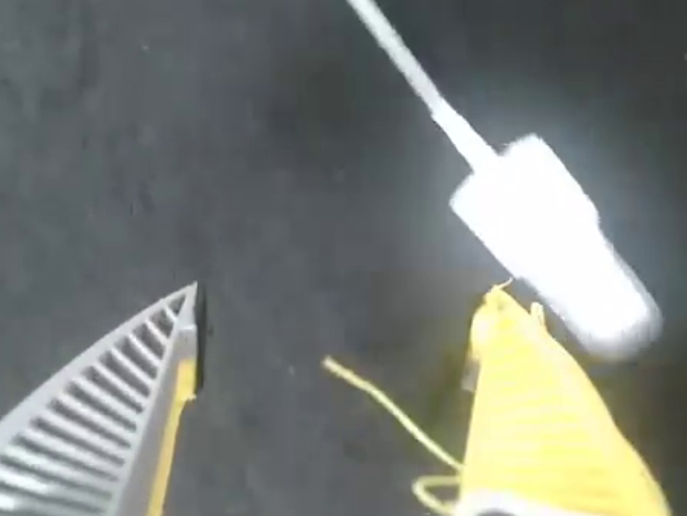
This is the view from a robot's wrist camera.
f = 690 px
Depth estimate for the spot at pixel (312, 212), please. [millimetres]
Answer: Looks like 175 millimetres.
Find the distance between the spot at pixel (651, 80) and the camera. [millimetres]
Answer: 162 millimetres from the camera.
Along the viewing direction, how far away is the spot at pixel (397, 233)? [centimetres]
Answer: I'd estimate 17.4 centimetres.
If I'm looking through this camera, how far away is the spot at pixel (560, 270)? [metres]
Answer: Its depth is about 0.171 metres.
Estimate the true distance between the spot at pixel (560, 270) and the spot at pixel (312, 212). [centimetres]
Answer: Approximately 6.2 centimetres.
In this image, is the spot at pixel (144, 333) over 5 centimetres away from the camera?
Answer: Yes
